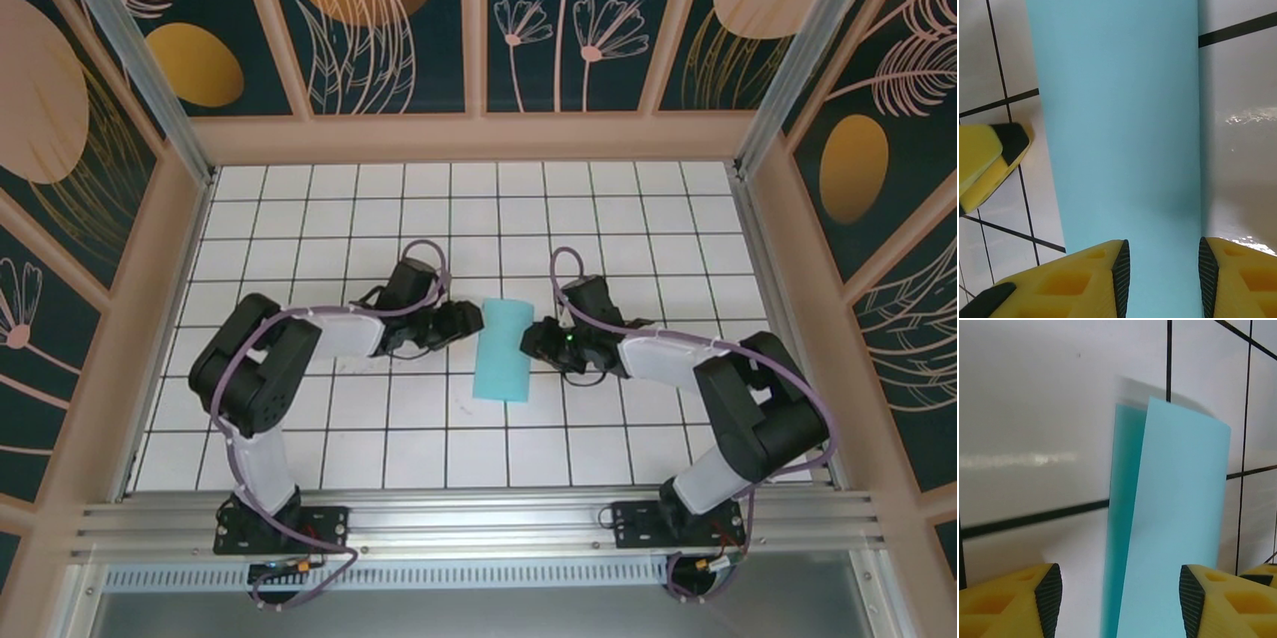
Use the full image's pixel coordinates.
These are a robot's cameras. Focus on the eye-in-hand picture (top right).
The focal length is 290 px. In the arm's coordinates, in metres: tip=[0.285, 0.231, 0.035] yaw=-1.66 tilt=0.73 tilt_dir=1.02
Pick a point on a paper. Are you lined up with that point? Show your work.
Paper: pixel (1122, 116)
Going straight down, the gripper lands at: (1203, 227)
Gap right in the image ≈ -0.040 m
Gap up in the image ≈ 0.043 m
Image right, in the arm's axes = (cos(yaw), sin(yaw)) = (cos(-1.66), sin(-1.66)) = (-0.089, -0.996)
Image up, in the arm's axes = (-sin(yaw), cos(yaw)) = (0.996, -0.089)
Move = gap right * image right + gap up * image up = -0.040 * (-0.089, -0.996) + 0.043 * (0.996, -0.089) = (0.046, 0.036) m
New position = tip + move = (0.285, 0.231) + (0.046, 0.036) = (0.331, 0.267) m
Distance to move = sqrt(0.046^2 + 0.036^2) = 0.058 m
Lined up (within 0.02 m)? 0.058 >= 0.02, so no
